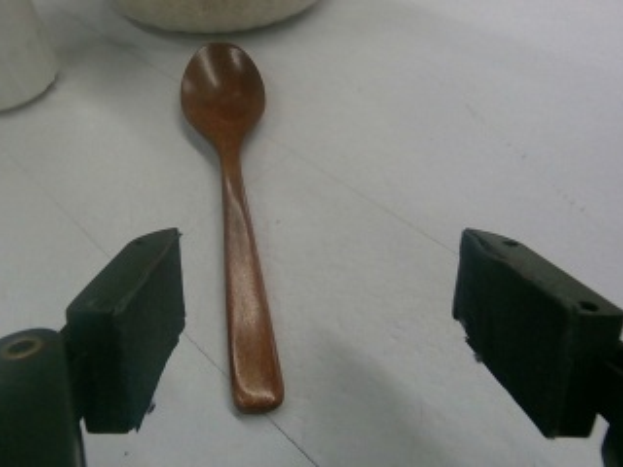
<question>Straight-line distance, the point at (26, 310) to the spoon @ (246, 242), in mm? Format: JSON</question>
<answer>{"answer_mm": 85}</answer>
<question>Between the point at (18, 226) and the point at (433, 425), what's the distance, in mm? Format: JSON</question>
<answer>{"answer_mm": 176}</answer>
<question>Distance from the point at (421, 370) to the point at (187, 325), in mm? Format: JSON</question>
<answer>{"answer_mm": 82}</answer>
